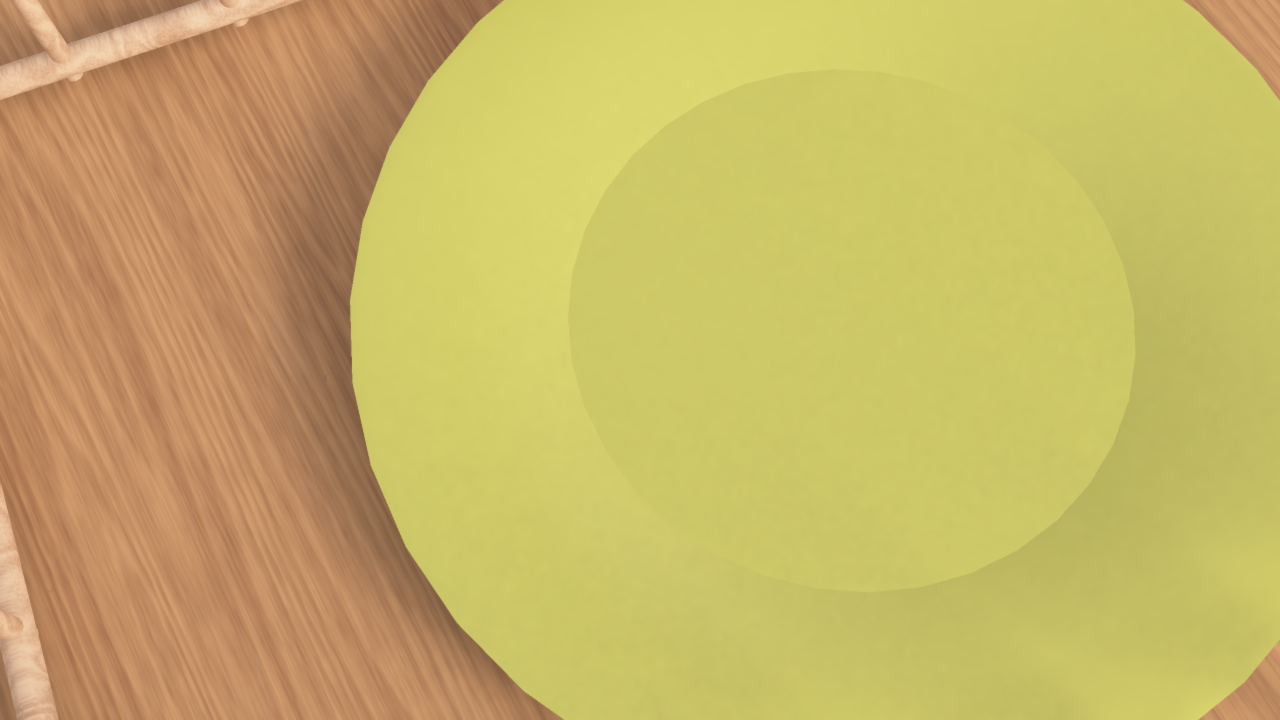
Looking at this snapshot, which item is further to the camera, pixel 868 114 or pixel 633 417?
pixel 868 114

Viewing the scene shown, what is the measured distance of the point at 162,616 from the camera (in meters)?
0.34

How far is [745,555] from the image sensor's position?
0.34 meters

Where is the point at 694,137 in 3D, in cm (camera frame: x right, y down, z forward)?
(1.4, -5.7, 37.7)

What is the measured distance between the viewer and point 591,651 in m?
0.32

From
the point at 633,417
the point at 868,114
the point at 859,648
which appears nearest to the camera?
the point at 859,648

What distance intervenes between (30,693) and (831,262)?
20.9 centimetres

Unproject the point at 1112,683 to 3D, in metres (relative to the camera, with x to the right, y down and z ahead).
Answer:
(0.102, 0.070, 0.317)

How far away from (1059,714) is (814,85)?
0.17 m

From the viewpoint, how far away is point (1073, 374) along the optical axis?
13.87 inches

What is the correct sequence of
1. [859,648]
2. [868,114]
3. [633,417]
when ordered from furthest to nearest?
1. [868,114]
2. [633,417]
3. [859,648]

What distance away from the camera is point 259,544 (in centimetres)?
34.4

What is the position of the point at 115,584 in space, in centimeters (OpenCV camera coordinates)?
(-12.1, 5.2, 34.1)

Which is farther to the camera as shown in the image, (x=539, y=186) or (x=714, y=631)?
(x=539, y=186)

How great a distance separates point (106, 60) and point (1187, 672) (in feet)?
0.99

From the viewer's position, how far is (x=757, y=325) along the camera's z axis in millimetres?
358

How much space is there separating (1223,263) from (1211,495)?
0.06 metres

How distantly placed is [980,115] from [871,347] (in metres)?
0.07

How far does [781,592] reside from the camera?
0.33 metres

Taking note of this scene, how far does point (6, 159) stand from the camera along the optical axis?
381 millimetres

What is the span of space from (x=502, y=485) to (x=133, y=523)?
0.09 meters

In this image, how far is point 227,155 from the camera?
381mm
